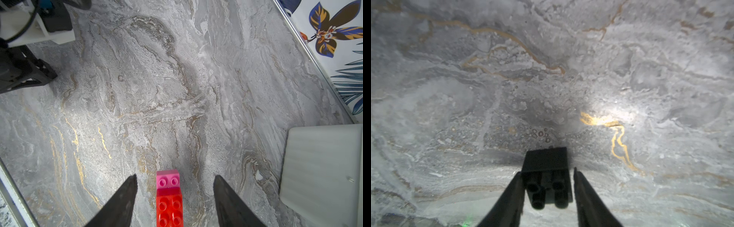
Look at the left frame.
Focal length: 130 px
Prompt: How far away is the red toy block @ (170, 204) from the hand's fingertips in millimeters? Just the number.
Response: 86

